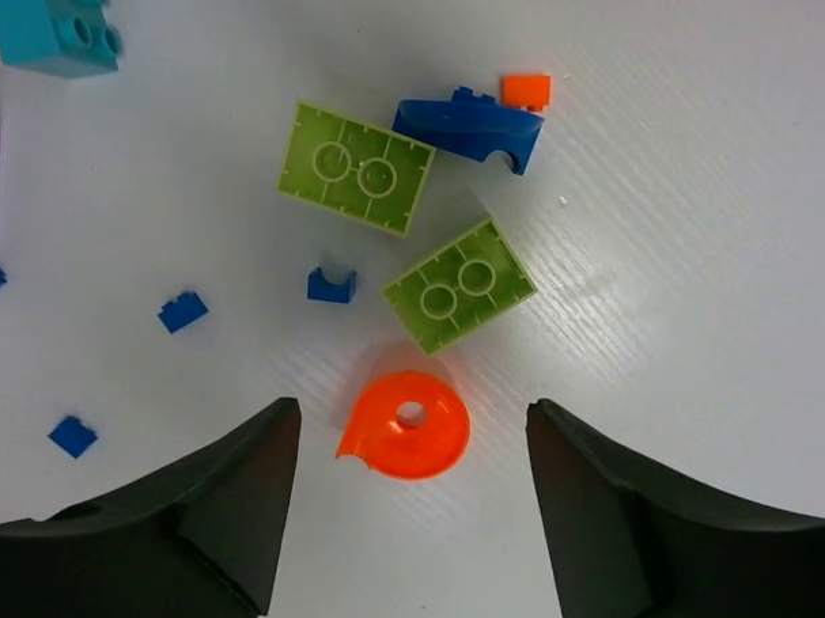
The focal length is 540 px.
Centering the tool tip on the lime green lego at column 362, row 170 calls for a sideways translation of 0.016 meters to the left.
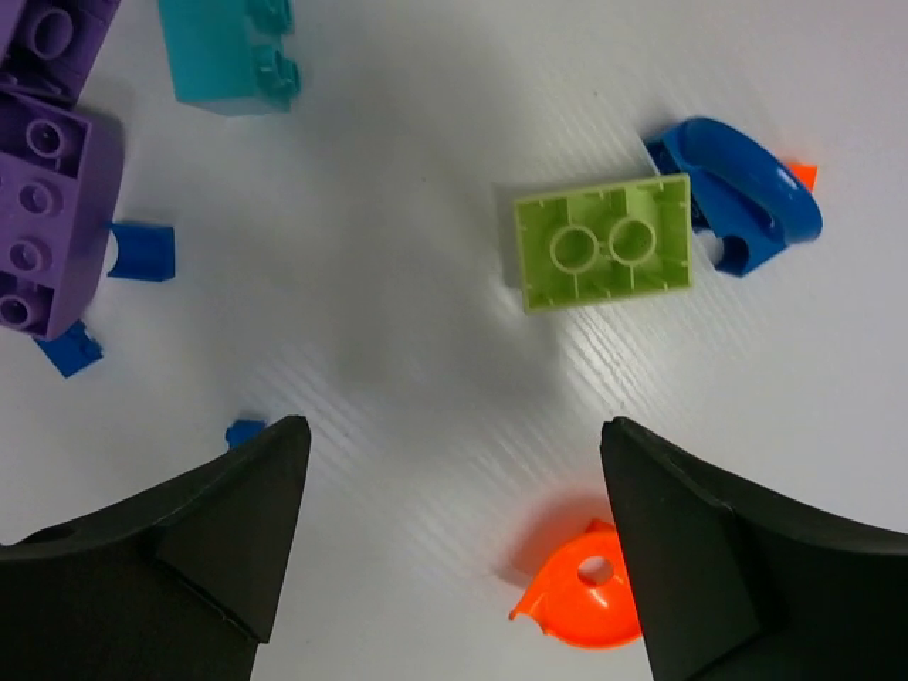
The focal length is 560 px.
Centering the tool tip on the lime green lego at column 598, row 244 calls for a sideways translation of 0.039 meters to the right.
